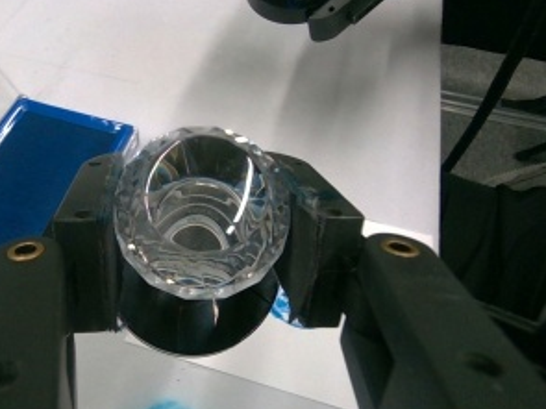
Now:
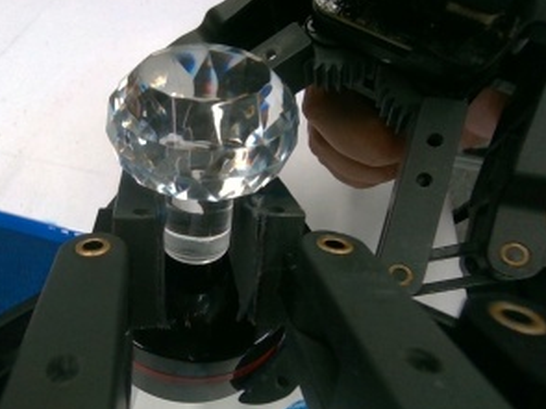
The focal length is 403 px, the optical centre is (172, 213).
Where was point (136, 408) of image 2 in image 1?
hidden
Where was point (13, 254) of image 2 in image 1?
[63, 137]
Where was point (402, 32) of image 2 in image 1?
out of view
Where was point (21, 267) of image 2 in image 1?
[69, 147]
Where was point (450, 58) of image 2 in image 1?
out of view
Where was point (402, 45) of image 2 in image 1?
out of view
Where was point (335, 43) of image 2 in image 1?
out of view
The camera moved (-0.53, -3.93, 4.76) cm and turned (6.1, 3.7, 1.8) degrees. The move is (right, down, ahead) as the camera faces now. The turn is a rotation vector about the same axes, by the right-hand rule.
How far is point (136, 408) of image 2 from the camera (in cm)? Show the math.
In image 1: hidden, so can't triangulate
Depth by eye ~ 17.4 cm
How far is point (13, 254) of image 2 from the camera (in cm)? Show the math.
In image 1: (63, 137)
Lens distortion: small
Corrected for the turn = (63, 137) rotated by (-6.1, -3.7, -1.8) degrees = (35, 184)
Shift in y = 184 - 254 = -70 px
Pixels from centre = 184 - 213 = -29 px
Depth = (focal length * move down - pixels from centre * move ahead) / shift = (403 * (-3.93) - (-29) * 4.76) / (-70) = (-1583.79 - (-138.04)) / (-70) = -1445.75 / (-70) = 20.7 cm
